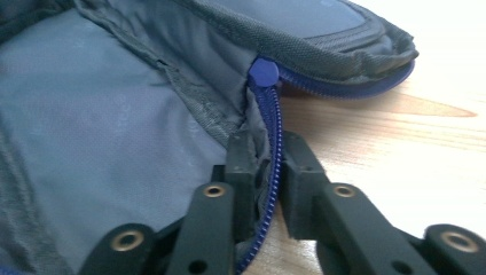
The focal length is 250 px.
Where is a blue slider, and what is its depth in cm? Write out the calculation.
Location: (264, 73)
Edge pixels: (250, 68), (278, 78)
Apparent span = sqrt((278 - 250)**2 + (78 - 68)**2) = 30 px
True span ~ 1.1 cm
Distance = focal length * true span / apparent span = 250 * 1.1 / 30 = 9.2 cm
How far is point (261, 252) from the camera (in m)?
0.104
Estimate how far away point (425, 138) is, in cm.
12.2
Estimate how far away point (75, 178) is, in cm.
10.6
